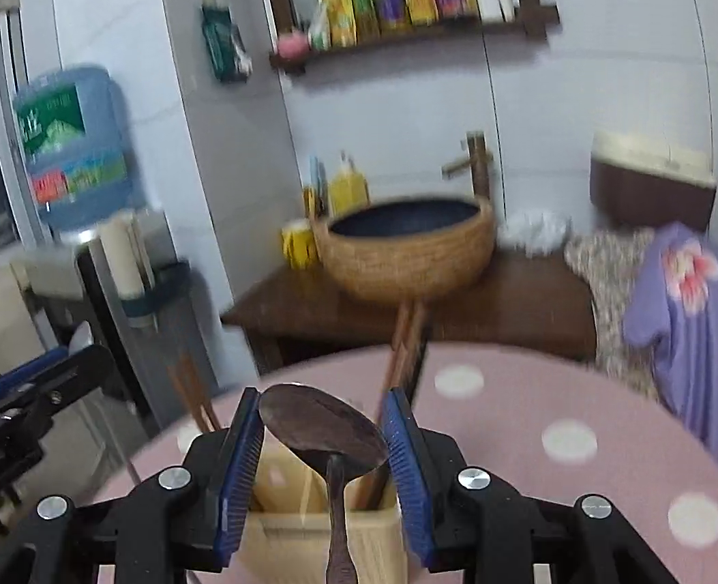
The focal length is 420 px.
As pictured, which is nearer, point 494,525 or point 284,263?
point 494,525

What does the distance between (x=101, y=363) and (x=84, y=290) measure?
0.764 m

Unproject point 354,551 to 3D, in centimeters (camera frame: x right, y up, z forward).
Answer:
(0.0, -18.1, 25.3)

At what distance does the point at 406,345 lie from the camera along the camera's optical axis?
0.915ft

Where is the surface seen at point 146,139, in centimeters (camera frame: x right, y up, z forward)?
(-50.7, 37.3, 87.6)

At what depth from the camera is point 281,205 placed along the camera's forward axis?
1.147 meters

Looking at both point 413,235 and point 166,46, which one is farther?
point 413,235

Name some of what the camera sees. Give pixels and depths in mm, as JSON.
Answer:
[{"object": "matt pink polka-dot cloth", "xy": [561, 493], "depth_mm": 370}, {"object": "glossy dark metal spoon", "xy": [323, 432], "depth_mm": 110}, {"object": "perforated cream plastic utensil basket", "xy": [295, 560], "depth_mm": 264}]

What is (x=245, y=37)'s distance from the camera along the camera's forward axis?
3.105 ft

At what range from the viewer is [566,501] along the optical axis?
360 millimetres

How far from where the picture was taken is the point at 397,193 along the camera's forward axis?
113.1 centimetres

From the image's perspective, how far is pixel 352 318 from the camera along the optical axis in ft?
2.657

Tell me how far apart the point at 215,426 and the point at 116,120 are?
91.8 centimetres

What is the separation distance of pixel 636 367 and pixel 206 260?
0.942 metres

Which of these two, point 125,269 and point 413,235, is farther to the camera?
point 413,235

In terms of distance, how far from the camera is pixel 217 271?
968mm

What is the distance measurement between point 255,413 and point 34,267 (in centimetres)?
106.2

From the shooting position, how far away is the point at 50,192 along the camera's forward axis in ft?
2.422
